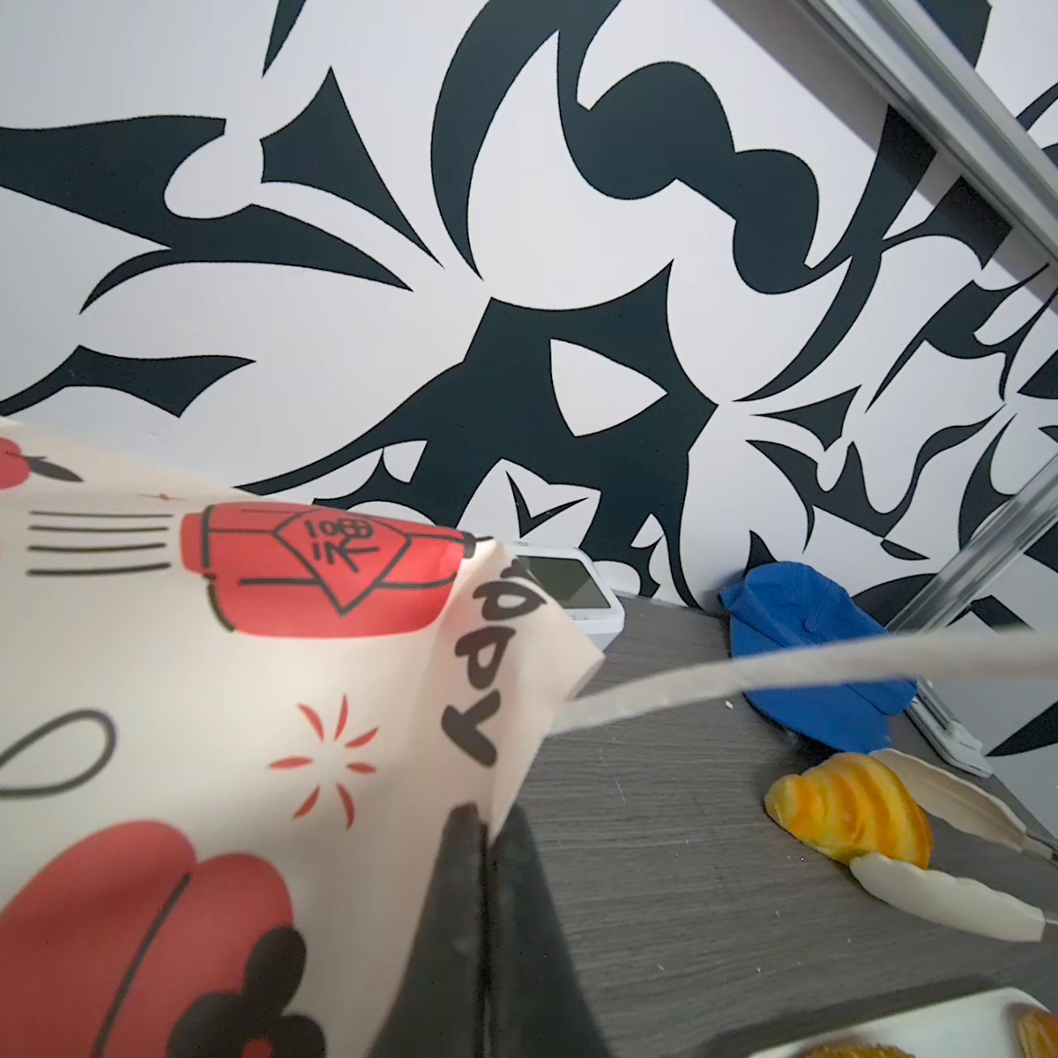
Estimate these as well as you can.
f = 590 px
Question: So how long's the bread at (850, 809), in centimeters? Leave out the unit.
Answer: 10

